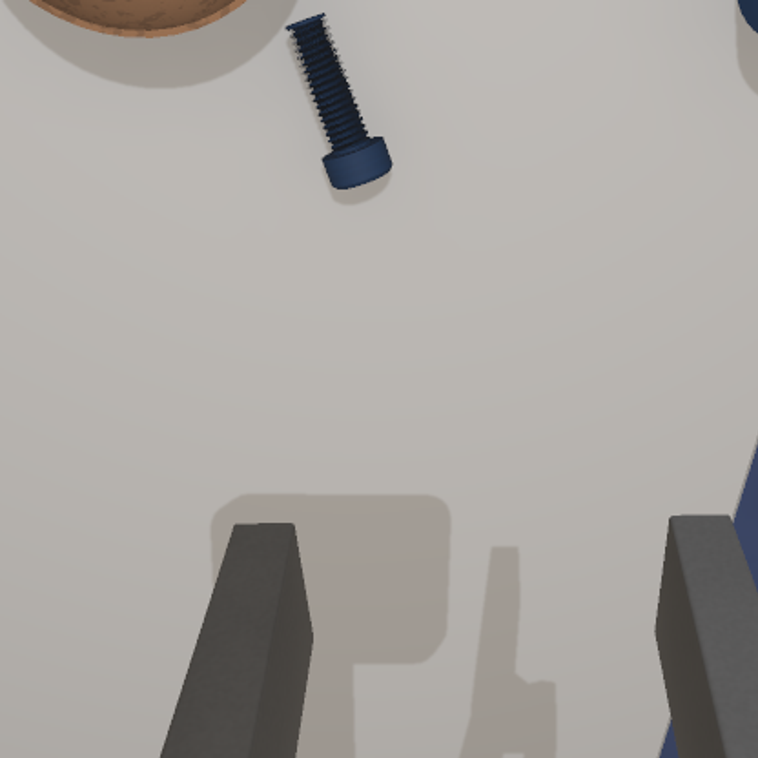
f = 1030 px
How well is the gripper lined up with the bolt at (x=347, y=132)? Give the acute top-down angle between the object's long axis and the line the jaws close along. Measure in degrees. 73°
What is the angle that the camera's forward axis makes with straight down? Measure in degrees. 21°
